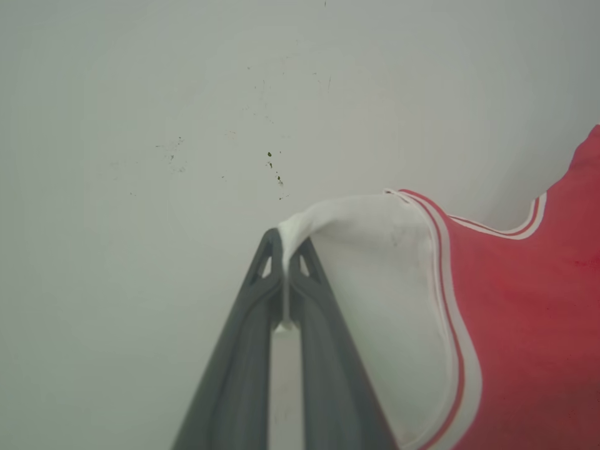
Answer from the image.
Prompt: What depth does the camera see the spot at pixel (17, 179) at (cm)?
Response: Approx. 27.1 cm

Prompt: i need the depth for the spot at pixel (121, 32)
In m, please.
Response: Approx. 0.274 m

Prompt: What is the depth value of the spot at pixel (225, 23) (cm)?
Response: Approx. 30.0 cm

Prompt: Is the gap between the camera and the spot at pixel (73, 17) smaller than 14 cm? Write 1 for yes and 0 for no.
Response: 0

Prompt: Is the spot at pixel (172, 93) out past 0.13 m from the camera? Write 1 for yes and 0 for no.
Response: 1

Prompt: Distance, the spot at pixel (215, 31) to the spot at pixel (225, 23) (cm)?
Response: Approx. 1.3 cm

